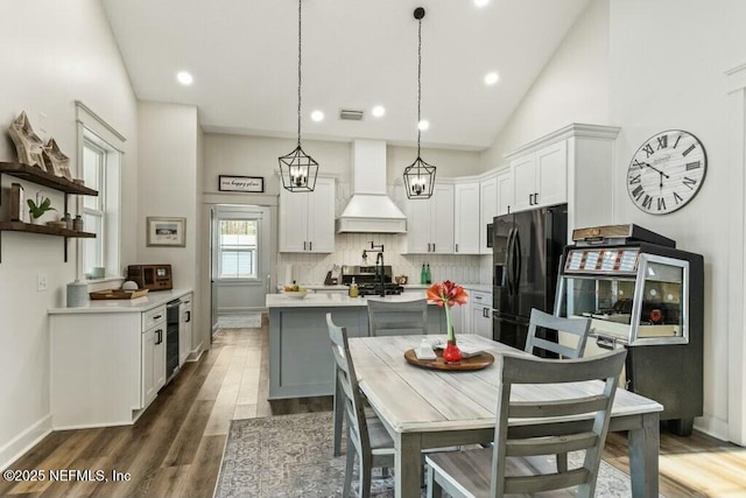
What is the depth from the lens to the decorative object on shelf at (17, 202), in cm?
279.5
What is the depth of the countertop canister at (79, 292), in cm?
351.0
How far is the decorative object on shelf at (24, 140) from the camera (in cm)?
290.2
